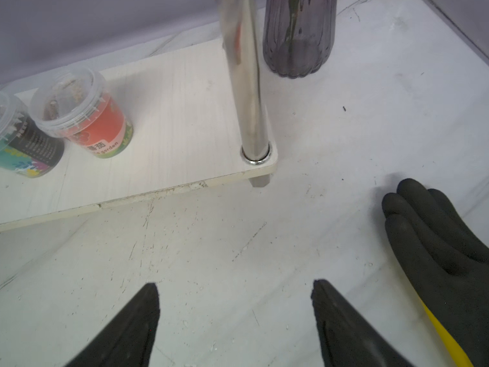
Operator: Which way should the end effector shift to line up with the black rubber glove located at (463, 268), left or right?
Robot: Right.
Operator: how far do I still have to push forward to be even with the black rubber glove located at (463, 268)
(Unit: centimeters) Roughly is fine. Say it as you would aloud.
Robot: Six centimetres.
